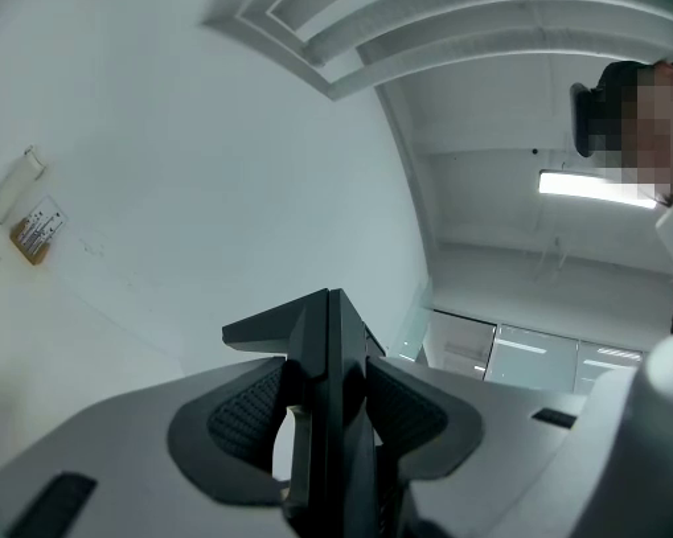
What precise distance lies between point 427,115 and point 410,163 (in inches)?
23.97

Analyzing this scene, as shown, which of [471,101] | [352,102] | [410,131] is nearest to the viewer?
[352,102]

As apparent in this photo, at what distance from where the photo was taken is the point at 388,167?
1296mm

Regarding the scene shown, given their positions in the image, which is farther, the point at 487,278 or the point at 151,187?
the point at 487,278

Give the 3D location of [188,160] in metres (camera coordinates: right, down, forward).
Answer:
(-0.427, -0.315, 0.450)

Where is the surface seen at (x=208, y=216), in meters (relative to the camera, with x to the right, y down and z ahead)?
(-0.389, -0.161, 0.530)

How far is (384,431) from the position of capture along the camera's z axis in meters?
0.078

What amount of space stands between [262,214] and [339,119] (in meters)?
0.666

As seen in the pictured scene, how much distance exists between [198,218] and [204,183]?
110 millimetres

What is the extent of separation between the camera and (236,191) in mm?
581

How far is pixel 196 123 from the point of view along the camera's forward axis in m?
0.436

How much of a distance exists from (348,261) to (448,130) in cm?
195.2

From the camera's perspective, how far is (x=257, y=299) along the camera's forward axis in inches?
27.73

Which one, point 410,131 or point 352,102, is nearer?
point 352,102

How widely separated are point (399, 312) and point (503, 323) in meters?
1.632

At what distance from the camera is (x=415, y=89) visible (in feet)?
5.049

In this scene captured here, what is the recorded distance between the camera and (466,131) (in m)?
1.645

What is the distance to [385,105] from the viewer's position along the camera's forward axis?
4.106ft

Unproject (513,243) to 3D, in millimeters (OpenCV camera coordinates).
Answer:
(2574, -350, 2362)

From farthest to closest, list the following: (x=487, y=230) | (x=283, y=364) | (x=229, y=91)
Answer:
(x=487, y=230), (x=229, y=91), (x=283, y=364)

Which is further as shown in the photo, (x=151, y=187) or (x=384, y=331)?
(x=384, y=331)

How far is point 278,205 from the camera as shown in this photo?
71.2 centimetres

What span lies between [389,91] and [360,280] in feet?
5.786
